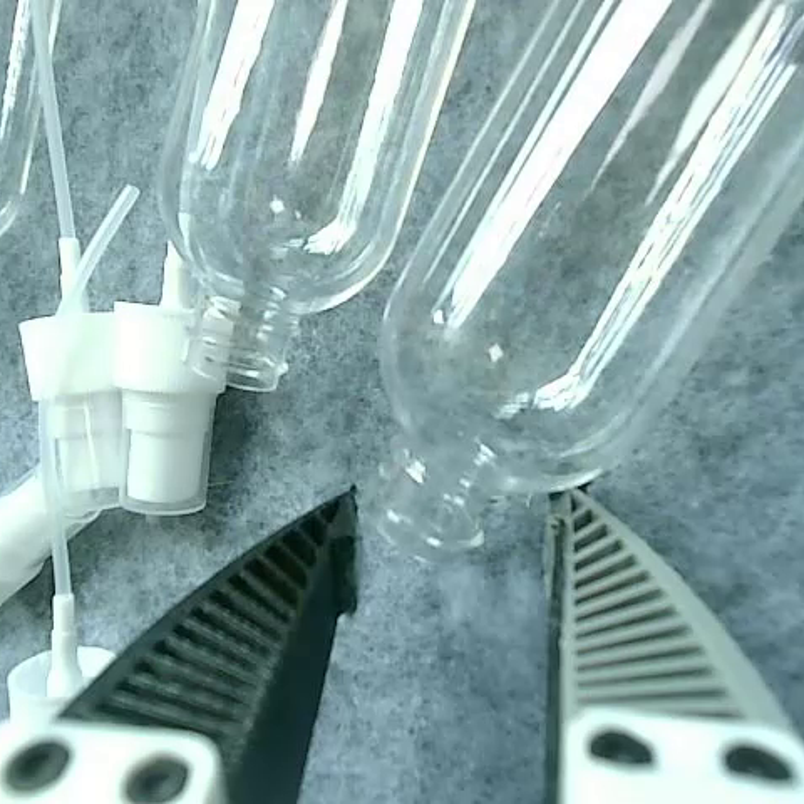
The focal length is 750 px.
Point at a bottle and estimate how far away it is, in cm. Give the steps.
Position in the image: (647, 154)
Edges: (473, 149), (718, 319)
Size in the image = sqrt((718 - 473)**2 + (319 - 149)**2) = 298 px
Real size ~ 4.7 cm
Distance = focal length * real size / size in the image = 750 * 4.7 / 298 = 11.8 cm
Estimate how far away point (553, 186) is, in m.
0.117
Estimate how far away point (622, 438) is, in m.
0.114
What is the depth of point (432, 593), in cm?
12.7
